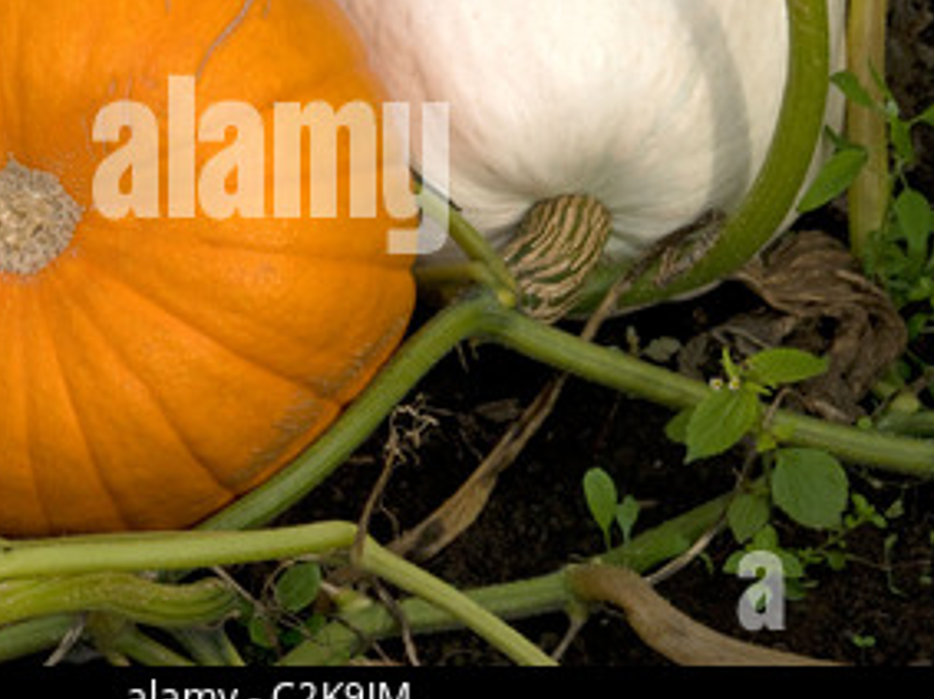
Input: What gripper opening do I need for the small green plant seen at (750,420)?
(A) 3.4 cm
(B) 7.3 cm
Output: B
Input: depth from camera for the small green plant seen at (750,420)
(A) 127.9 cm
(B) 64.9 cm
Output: A
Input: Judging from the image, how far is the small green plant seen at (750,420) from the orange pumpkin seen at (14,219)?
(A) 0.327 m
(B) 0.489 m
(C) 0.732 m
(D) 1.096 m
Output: A
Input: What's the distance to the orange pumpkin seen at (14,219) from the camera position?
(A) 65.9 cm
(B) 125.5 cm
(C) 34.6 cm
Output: B
